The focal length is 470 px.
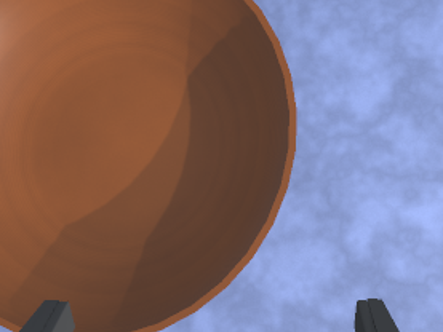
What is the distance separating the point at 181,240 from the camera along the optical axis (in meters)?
0.222

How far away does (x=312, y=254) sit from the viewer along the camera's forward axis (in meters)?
0.217

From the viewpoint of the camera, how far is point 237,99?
0.223 meters

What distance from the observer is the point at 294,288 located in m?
0.217

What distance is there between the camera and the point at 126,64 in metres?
0.247

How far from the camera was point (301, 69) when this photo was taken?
0.761ft

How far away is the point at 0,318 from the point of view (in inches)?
7.95

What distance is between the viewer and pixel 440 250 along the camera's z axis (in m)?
0.206

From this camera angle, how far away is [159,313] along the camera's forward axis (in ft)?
0.639
